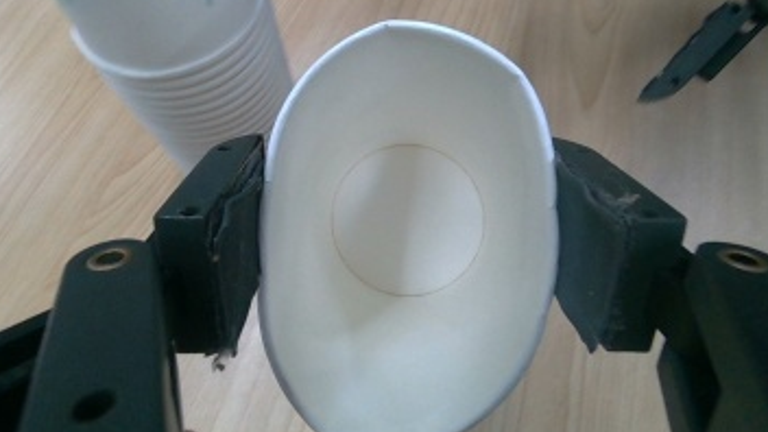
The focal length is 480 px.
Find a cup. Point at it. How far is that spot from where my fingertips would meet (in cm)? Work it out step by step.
Where the fingertips would meet: pixel (410, 185), depth ≈ 11.2 cm
Cup: pixel (409, 232), depth ≈ 13.3 cm
Forward = object depth - fingertip depth = 13.3 - 11.2 = 2.1 cm
Right of the fingertips ≈ 0.1 cm
Down from the fingertips ≈ 1.4 cm
Distance = √(forward² + right² + down²) = √(2.1² + 0.1² + 1.4²) = 2.5 cm
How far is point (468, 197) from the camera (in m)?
0.129
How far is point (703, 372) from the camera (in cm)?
6.8
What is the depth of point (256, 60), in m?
0.182
